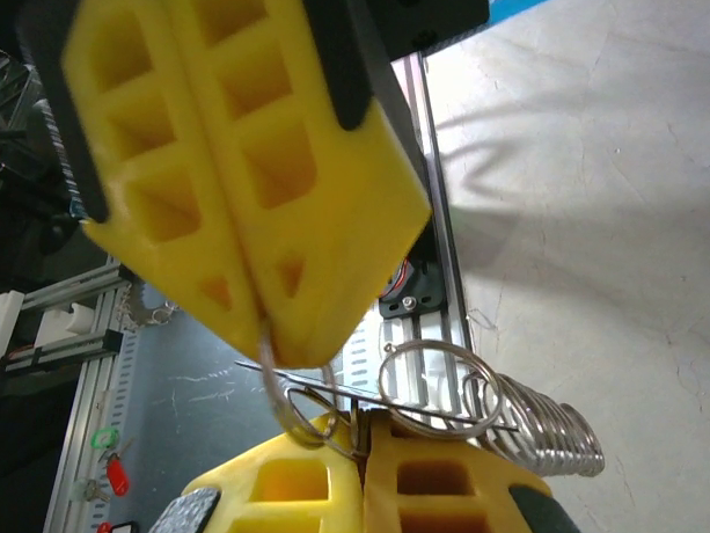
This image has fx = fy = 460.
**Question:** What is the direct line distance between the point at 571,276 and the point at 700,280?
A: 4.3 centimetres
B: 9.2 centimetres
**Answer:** B

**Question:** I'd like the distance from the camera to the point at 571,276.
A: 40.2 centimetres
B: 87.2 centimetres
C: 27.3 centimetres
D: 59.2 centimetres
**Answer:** A

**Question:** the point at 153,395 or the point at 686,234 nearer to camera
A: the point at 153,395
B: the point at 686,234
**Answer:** B

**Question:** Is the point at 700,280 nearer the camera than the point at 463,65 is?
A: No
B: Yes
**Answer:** B

